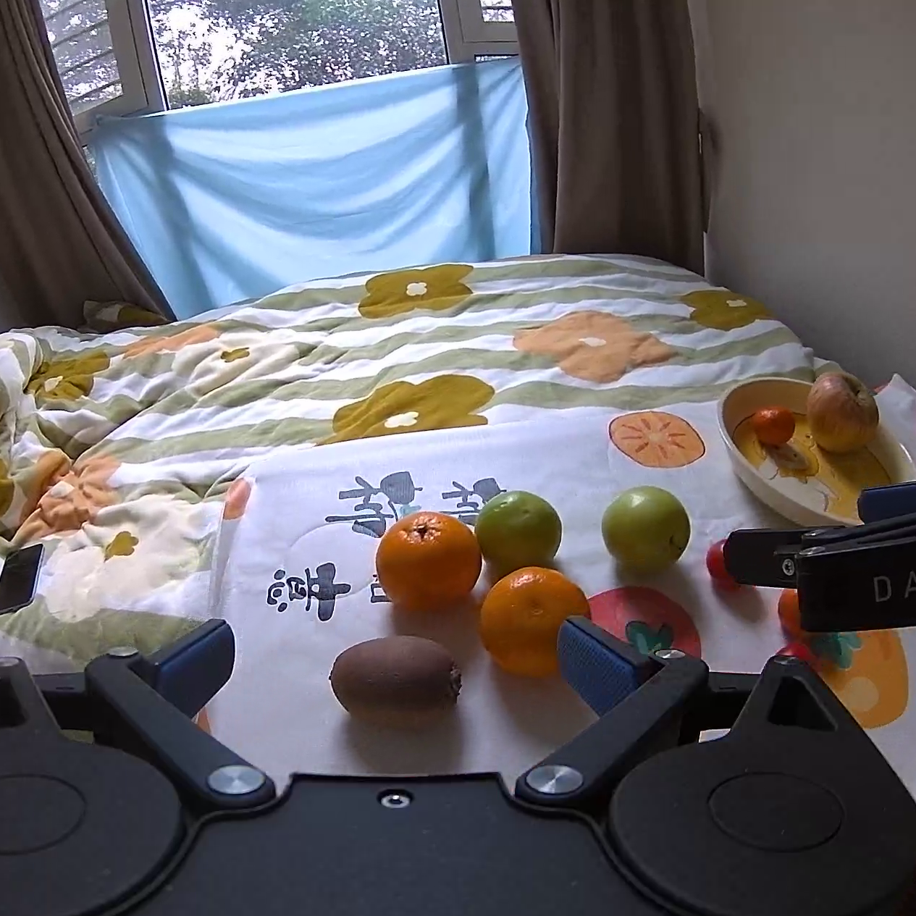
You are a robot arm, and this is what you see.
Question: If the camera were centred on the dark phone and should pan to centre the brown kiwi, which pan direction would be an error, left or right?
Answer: Left

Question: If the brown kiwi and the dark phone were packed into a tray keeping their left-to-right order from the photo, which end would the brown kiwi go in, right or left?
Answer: Right

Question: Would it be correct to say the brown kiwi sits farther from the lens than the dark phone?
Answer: No

